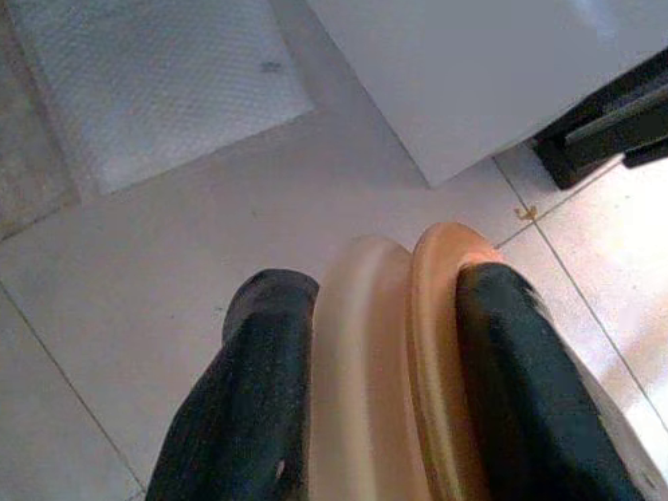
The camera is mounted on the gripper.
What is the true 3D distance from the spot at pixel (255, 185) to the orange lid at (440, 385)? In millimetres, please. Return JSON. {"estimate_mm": 616}
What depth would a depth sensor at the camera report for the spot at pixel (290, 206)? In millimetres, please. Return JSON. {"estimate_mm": 673}
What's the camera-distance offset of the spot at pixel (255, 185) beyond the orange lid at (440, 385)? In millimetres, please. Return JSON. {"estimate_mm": 599}
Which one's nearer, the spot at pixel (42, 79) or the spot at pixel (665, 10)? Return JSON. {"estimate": "spot at pixel (665, 10)"}
